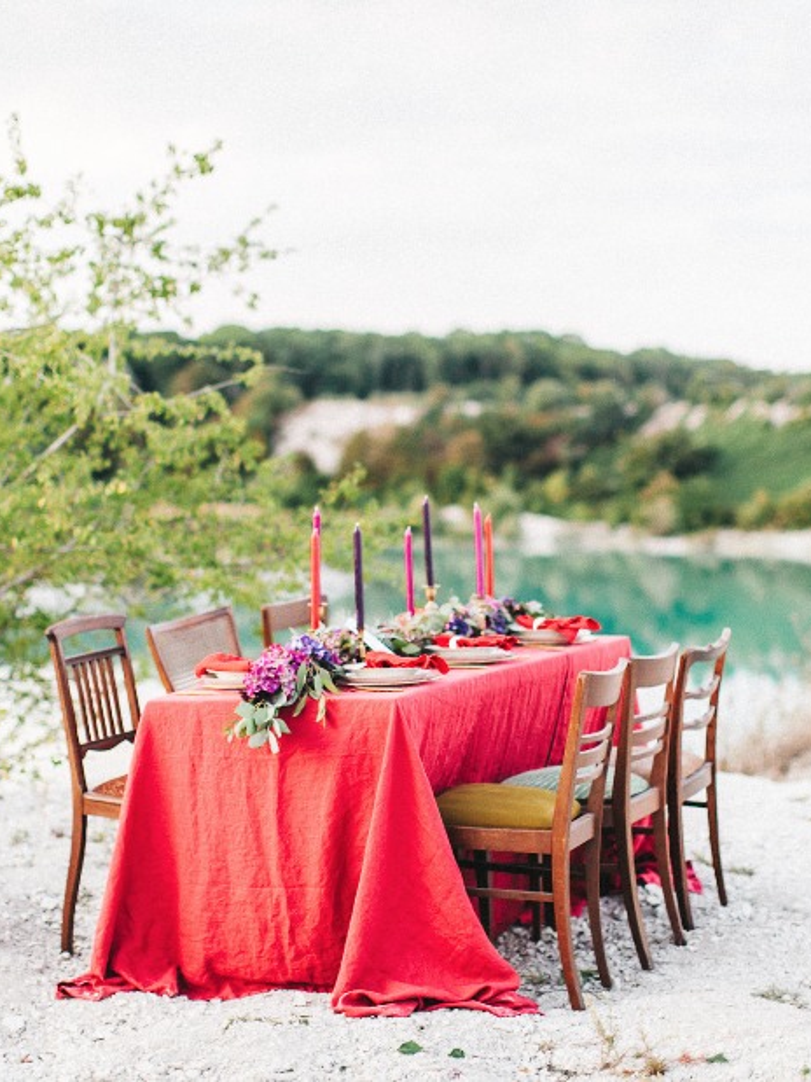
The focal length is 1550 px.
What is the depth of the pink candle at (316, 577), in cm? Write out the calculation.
Edge pixels: (315, 507), (315, 630)
True size ≈ 34.3 cm
Apparent size = 630 - 507 = 123 px
Distance = focal length * true size / apparent size = 1550 * 34.3 / 123 = 432.2 cm
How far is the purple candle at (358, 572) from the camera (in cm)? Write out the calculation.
Edge pixels: (356, 524), (360, 634)
True size ≈ 32.2 cm
Apparent size = sqrt((360 - 356)^2 + (634 - 524)^2) = 110 px
Distance = focal length * true size / apparent size = 1550 * 32.2 / 110 = 453.7 cm
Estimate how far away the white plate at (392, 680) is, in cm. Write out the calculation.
Edge pixels: (343, 677), (439, 678)
True size ≈ 26.0 cm
Apparent size = sqrt((439 - 343)^2 + (678 - 677)^2) = 96 px
Distance = focal length * true size / apparent size = 1550 * 26.0 / 96 = 419.8 cm
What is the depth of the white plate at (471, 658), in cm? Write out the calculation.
Edge pixels: (434, 654), (514, 656)
True size ≈ 24.9 cm
Apparent size = sqrt((514 - 434)^2 + (656 - 654)^2) = 80 px
Distance = focal length * true size / apparent size = 1550 * 24.9 / 80 = 482.4 cm
